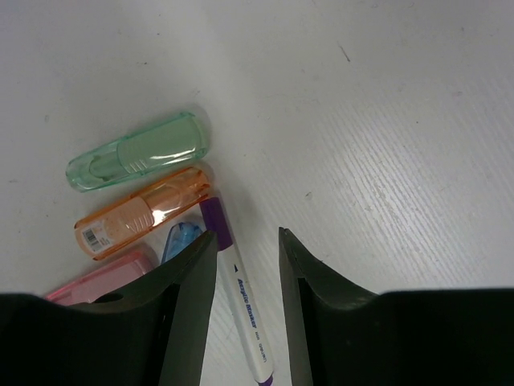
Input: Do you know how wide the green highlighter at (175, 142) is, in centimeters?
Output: About 2.3 centimeters.
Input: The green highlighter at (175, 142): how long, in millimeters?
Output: About 85 millimeters.
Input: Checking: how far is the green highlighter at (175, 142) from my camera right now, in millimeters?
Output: About 173 millimeters.
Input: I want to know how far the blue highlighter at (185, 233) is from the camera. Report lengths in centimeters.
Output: About 18.5 centimeters.
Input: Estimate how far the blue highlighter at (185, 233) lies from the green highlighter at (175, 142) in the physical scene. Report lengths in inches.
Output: About 2.1 inches.
